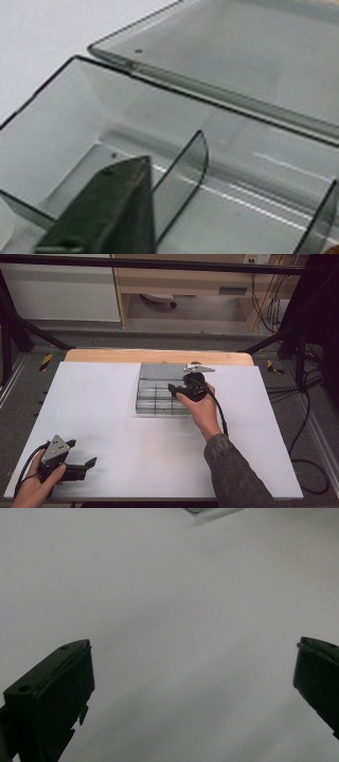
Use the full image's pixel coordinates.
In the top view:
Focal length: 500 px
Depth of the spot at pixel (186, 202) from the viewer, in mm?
209mm

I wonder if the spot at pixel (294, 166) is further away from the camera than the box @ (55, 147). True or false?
False

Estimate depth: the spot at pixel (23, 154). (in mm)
214mm

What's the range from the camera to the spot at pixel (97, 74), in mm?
219mm

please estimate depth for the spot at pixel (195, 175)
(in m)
0.209m

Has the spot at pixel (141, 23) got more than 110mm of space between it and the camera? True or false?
True

